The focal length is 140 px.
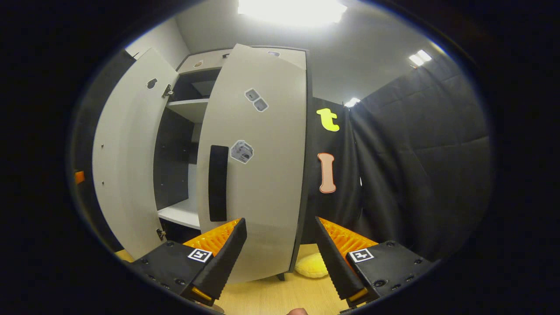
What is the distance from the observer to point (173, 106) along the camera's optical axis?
0.355 meters

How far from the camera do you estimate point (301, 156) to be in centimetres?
33.9

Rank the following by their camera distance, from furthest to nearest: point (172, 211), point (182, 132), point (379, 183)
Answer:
point (379, 183)
point (182, 132)
point (172, 211)

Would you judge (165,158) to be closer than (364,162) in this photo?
Yes

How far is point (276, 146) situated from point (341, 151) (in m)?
0.869

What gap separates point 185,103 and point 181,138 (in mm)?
203

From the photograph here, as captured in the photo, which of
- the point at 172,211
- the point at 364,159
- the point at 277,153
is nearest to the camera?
the point at 277,153

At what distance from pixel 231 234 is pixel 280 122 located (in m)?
0.275

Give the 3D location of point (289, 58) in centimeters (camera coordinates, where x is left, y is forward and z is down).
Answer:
(-3.4, 37.4, -41.2)

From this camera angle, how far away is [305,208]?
346 mm

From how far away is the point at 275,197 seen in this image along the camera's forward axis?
1.031 ft

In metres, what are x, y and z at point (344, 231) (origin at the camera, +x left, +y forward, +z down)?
(-0.058, 0.101, 0.073)

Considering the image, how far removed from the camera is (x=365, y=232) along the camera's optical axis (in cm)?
76.0

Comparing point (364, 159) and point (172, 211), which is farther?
point (364, 159)

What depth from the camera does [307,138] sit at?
35.0 cm

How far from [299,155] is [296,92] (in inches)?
7.56

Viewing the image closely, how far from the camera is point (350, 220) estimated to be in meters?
0.868

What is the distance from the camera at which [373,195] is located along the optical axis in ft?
2.617

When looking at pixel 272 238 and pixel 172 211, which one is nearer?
pixel 272 238

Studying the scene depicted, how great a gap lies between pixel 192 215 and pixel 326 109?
51.24 inches

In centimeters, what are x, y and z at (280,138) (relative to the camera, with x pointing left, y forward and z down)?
(-0.1, 31.4, -5.8)

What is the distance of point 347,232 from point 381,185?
0.903 metres

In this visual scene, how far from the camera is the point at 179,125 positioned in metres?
0.450
